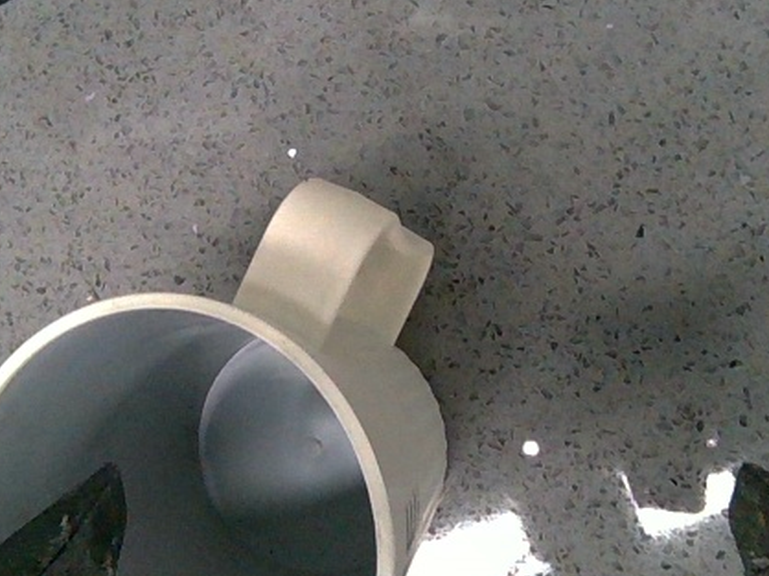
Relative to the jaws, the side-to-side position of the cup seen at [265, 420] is 3.4 cm to the left.
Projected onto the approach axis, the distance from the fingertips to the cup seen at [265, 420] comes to 9.6 cm.
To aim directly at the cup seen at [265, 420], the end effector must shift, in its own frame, down.
